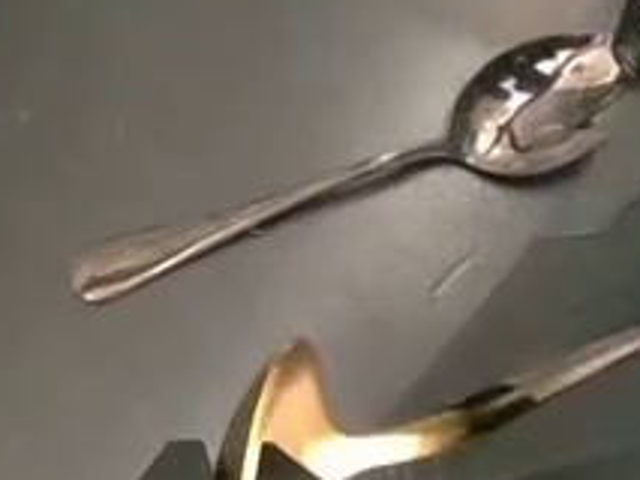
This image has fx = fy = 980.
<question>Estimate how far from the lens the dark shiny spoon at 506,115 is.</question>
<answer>29.6 cm</answer>
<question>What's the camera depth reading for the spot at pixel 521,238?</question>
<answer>29.6 cm</answer>
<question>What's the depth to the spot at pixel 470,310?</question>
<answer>28.6 cm</answer>
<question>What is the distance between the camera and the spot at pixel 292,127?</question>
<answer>30.6 cm</answer>
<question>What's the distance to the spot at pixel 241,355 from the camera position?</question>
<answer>27.5 cm</answer>
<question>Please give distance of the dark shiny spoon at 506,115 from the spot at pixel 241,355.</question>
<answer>10.2 cm</answer>
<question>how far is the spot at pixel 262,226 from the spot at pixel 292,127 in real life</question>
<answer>3.5 cm</answer>
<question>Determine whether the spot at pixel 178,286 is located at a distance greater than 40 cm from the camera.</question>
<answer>Nope</answer>
